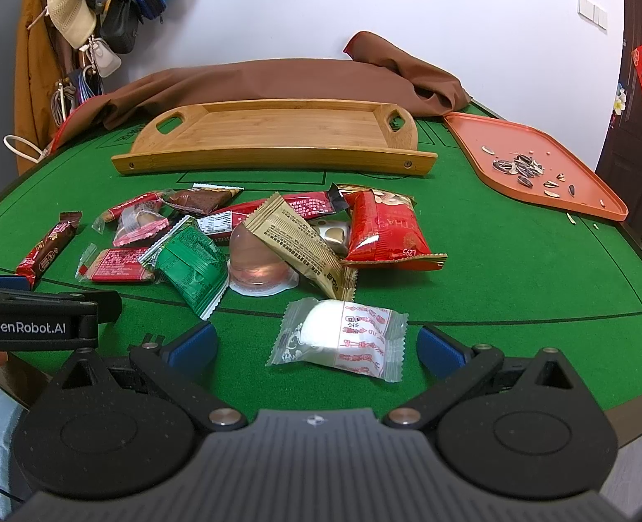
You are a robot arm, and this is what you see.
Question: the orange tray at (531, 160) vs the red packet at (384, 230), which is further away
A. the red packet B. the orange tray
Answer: B

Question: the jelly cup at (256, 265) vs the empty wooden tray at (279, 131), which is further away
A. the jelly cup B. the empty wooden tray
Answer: B

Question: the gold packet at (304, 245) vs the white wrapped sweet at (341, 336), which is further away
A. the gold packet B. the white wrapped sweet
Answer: A

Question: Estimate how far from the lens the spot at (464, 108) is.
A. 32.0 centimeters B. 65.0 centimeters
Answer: B

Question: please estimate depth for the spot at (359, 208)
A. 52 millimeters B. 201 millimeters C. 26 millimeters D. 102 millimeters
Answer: B

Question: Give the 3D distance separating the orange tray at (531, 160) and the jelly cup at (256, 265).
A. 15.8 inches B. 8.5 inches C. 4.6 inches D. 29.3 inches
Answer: A

